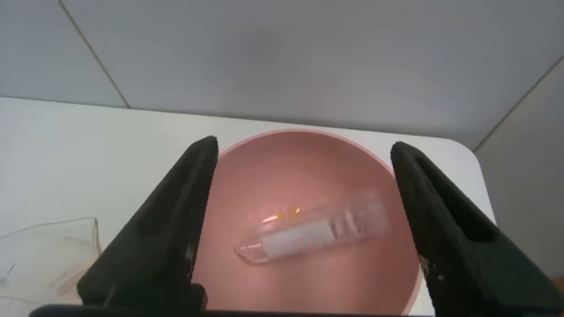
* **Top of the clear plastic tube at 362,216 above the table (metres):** 0.05
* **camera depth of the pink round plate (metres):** 0.23
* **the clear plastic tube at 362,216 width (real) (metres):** 0.03
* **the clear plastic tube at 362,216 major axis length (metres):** 0.12
